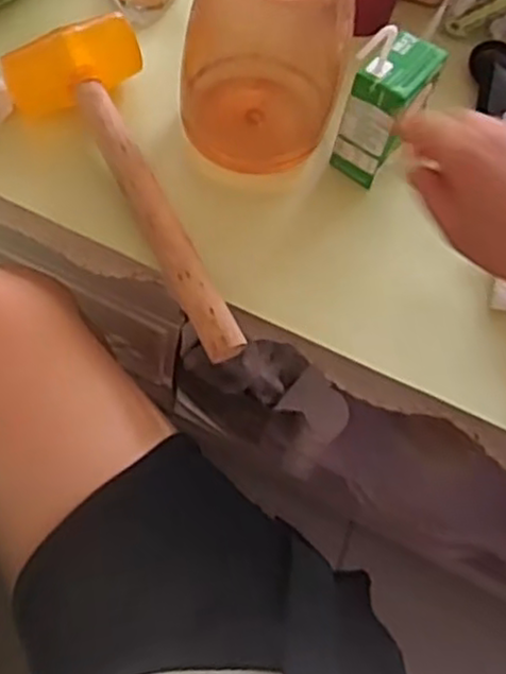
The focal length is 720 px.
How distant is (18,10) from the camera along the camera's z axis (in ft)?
2.092

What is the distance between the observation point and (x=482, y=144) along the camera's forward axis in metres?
0.376

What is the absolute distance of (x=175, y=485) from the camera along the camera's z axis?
56.1 cm

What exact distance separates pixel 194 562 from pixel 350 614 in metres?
0.103

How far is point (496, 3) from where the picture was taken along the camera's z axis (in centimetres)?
63.7

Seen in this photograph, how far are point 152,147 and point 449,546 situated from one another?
1.811 ft

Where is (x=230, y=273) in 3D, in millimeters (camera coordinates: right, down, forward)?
(-19, -52, 575)

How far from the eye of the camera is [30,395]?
0.495m

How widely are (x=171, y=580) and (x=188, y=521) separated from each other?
38 mm

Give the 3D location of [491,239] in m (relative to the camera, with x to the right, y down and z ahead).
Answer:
(0.116, -0.052, 0.382)

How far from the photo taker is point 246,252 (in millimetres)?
580

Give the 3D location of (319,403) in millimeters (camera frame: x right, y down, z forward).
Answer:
(63, 60, 799)

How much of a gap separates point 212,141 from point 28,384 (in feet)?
0.830

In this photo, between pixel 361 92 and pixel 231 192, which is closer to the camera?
pixel 361 92

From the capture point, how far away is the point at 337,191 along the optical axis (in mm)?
602

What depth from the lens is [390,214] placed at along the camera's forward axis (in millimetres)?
598

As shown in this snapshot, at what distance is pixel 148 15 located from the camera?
64.5 centimetres

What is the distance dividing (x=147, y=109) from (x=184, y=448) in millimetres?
291

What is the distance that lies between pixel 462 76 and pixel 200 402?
43.4 cm

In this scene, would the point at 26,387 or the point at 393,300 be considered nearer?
the point at 26,387
